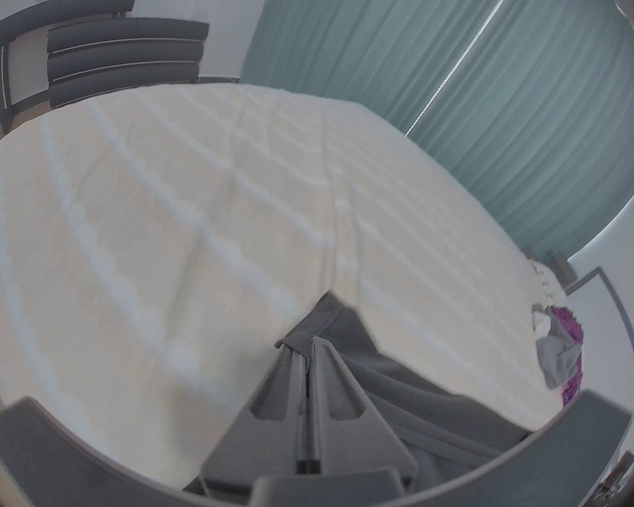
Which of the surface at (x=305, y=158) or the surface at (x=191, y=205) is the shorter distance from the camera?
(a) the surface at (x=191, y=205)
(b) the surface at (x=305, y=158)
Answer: a
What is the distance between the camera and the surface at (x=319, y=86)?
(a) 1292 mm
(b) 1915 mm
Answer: a
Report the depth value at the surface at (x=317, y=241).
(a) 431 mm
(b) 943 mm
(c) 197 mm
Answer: c
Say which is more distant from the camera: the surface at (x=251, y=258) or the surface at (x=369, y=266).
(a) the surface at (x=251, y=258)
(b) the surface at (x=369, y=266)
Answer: b
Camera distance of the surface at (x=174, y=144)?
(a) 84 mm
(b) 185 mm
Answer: b
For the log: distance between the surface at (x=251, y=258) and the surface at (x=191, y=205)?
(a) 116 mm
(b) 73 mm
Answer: b
